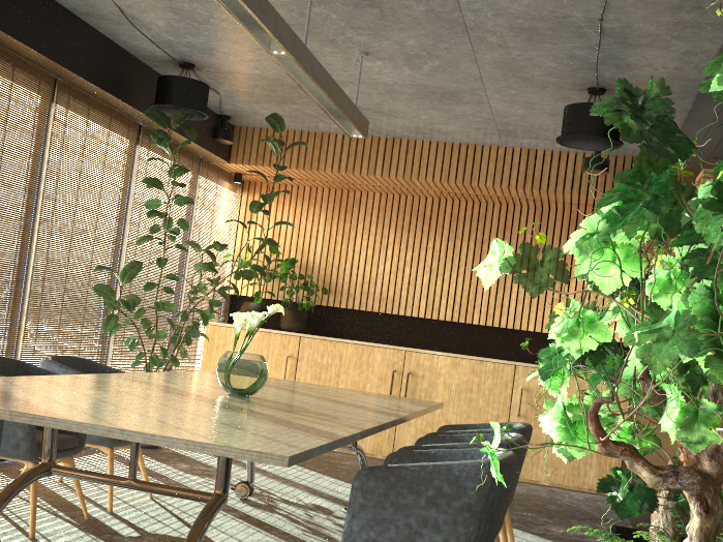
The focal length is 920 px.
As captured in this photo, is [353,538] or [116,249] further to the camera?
[116,249]

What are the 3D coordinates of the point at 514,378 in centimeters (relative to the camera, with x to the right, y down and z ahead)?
(167, 117, 997)

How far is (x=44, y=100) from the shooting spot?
283 inches

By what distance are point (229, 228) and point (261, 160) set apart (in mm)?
1281

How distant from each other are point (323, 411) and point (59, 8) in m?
3.89

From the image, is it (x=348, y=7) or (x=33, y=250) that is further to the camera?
(x=33, y=250)

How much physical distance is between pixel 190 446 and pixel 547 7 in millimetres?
3818

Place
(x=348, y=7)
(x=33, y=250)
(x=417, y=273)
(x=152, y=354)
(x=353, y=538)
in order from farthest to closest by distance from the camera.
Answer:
1. (x=417, y=273)
2. (x=152, y=354)
3. (x=33, y=250)
4. (x=348, y=7)
5. (x=353, y=538)

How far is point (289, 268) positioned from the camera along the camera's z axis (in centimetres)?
1092

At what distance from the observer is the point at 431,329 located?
10992mm

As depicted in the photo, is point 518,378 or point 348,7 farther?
point 518,378

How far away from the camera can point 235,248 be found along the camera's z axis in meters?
11.5

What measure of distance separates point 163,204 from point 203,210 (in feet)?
3.32

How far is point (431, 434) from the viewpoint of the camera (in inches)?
215

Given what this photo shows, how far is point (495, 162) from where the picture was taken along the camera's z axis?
32.0ft

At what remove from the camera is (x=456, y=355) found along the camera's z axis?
1008cm

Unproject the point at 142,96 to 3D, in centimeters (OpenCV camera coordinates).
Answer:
(-195, -155, 821)

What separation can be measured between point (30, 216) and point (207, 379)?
85.6 inches

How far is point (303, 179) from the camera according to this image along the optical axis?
35.6ft

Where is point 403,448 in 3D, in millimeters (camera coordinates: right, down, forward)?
(213, 893, 4585)

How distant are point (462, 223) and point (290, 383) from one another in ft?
15.1

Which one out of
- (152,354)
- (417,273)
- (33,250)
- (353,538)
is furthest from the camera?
(417,273)

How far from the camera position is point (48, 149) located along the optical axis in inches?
287
